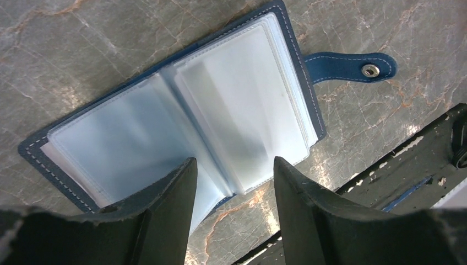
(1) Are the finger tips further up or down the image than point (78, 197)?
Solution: up
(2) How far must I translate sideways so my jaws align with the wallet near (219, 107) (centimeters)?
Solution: 0.8 to the left
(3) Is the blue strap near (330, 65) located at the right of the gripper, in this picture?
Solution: yes
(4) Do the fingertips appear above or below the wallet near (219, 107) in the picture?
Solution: below
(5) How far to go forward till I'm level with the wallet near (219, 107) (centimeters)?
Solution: 1.8
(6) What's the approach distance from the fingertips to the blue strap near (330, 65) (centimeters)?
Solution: 5.3
